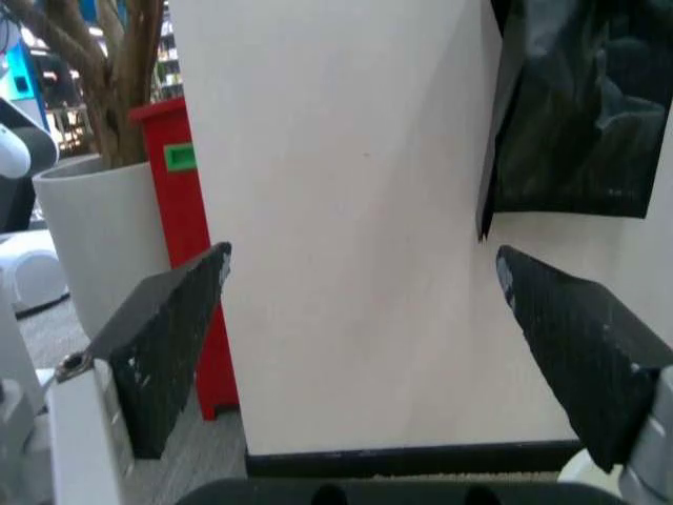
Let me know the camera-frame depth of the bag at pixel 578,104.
The z-distance from the camera to the bag at pixel 578,104 is 36.1 centimetres.
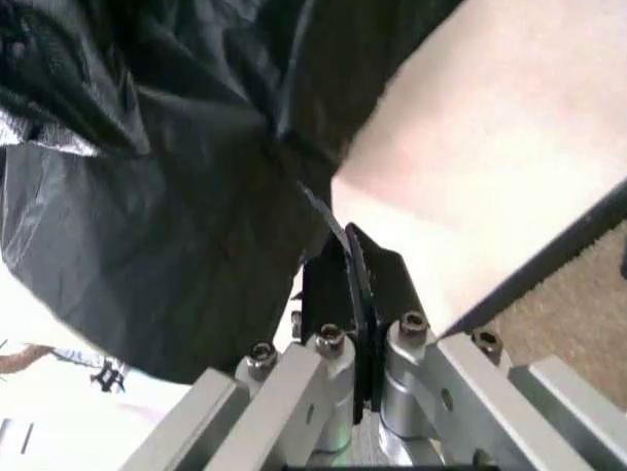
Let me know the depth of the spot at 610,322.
The z-distance from the camera to the spot at 610,322 is 45.6 centimetres.
